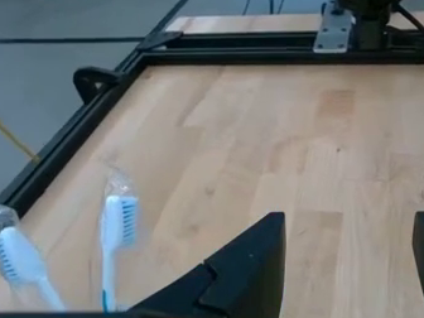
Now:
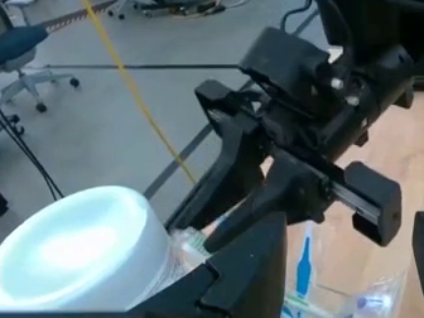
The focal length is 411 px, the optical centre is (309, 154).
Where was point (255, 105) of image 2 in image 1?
moved
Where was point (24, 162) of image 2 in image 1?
out of view
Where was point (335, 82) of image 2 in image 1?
moved
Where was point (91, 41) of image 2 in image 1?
out of view
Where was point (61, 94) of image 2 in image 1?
out of view
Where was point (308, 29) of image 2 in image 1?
out of view
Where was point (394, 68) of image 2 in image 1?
moved
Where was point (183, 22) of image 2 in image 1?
out of view
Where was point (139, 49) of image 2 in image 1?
out of view
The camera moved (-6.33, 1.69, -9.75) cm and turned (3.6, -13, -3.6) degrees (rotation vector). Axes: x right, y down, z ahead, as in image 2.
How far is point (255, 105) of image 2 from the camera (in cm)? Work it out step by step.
Match in image 1: it moved, so can't triangulate
Estimated depth ≈ 29.0 cm
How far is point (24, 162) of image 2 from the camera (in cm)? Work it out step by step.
Match in image 1: out of view, so can't triangulate
Estimated depth ≈ 252.9 cm
